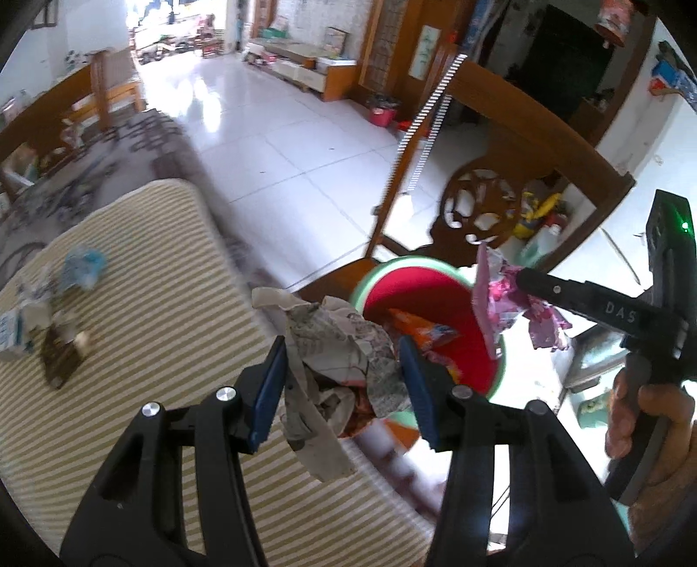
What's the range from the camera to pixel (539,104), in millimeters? 286 millimeters
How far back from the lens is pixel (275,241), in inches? 46.7 inches
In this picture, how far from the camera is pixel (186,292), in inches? 8.8 inches
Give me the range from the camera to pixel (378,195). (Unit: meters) 1.474 meters
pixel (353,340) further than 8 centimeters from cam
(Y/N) Y
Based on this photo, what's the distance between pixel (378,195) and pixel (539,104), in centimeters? 120.8 centimeters
